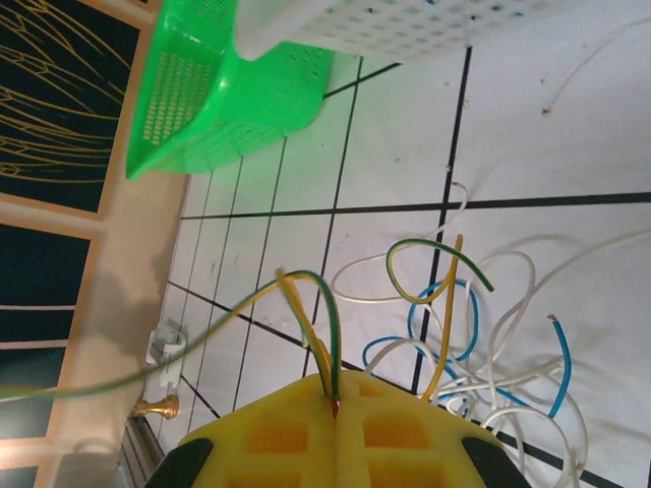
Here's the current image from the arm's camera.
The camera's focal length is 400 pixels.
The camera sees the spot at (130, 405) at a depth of 66.9 cm.
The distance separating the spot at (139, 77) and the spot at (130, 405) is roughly 54.4 cm.
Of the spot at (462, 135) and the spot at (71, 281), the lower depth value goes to the spot at (462, 135).
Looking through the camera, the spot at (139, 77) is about 65.3 cm away.
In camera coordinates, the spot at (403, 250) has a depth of 23.1 cm.
